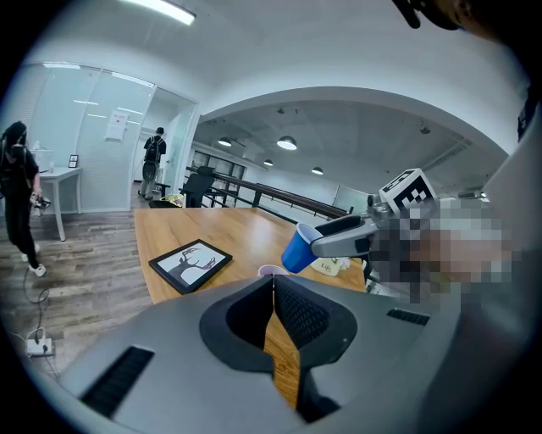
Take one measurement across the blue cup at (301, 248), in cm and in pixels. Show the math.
Real size ≈ 4.8 cm
Endpoints: (289, 243), (316, 256)
Size in the image = √((316 - 289)² + (256 - 243)²) = 30 px
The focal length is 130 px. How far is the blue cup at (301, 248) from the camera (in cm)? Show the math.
Depth = focal length × real size / size in the image = 130 × 4.8 / 30 = 20.8 cm
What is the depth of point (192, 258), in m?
0.344
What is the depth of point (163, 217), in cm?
51.5
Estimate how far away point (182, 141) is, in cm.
221.2
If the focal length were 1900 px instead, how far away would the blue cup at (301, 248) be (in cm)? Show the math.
Depth = focal length × real size / size in the image = 1900 × 4.8 / 30 = 304.0 cm
